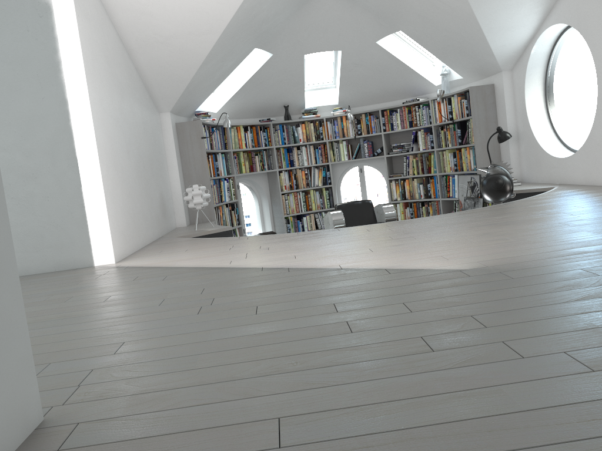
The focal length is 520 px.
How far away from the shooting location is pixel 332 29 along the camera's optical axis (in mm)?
7446

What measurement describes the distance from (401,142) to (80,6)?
228 inches

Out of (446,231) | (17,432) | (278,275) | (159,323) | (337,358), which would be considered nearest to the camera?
(17,432)

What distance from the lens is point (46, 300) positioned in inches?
117

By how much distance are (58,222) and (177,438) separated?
3.36 m

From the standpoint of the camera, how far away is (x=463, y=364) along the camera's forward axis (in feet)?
4.50

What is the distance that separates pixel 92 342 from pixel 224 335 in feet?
1.80

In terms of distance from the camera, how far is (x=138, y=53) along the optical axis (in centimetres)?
545

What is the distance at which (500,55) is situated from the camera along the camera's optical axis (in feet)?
21.1

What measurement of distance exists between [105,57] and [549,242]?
3860 millimetres

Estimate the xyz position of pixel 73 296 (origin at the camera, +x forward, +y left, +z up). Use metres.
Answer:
(2.99, 1.31, -0.50)

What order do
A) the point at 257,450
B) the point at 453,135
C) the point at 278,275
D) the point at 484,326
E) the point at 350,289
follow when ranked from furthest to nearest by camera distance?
the point at 453,135 → the point at 278,275 → the point at 350,289 → the point at 484,326 → the point at 257,450

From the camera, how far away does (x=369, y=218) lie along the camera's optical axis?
22.9 feet

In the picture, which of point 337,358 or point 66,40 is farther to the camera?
point 66,40

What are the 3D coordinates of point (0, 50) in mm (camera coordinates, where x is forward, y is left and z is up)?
(3966, 2289, 1217)

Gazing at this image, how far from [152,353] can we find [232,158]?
6.22 m

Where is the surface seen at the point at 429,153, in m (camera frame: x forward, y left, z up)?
(8.17, -2.01, 0.88)

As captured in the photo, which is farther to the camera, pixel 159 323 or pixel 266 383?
pixel 159 323

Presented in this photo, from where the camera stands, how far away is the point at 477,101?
279 inches

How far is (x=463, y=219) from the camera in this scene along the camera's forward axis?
408 centimetres

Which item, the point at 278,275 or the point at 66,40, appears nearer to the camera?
the point at 278,275

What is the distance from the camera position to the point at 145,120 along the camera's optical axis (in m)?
5.79

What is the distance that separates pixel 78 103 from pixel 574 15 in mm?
4841
